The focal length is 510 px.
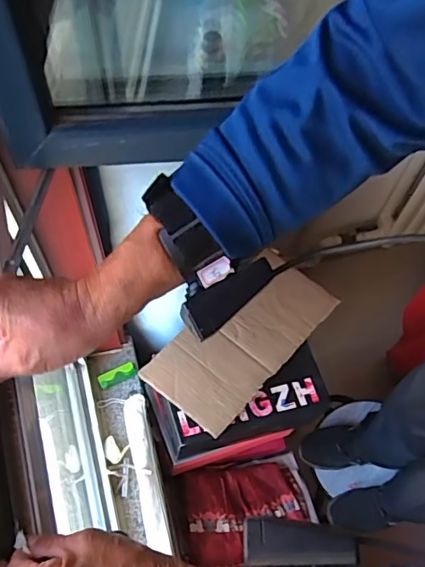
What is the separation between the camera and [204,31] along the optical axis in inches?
46.75

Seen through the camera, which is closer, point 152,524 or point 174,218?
point 174,218

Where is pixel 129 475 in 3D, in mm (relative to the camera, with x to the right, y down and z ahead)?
(-159, 370, 902)

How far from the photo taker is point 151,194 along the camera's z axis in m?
0.365

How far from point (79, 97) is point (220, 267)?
22.3 centimetres

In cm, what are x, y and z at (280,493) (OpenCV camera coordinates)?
(15.6, 48.2, 108.6)

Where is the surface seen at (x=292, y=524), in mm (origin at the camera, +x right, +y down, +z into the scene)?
(52, 154, 298)

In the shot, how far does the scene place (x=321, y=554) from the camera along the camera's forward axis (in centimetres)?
28.2

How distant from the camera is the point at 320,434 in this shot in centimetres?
121.9

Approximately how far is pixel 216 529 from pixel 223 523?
0.022m

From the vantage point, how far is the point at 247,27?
121.4 centimetres

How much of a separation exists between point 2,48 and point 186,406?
621 mm

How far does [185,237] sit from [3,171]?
1.054ft

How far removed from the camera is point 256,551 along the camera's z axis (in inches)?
11.43

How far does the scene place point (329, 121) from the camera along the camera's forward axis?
1.108 feet

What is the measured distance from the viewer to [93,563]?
29.2 cm

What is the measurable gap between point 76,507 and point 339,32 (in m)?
0.836

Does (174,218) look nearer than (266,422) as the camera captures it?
Yes

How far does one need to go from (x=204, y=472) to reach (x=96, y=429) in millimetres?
279

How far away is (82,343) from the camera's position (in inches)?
14.04
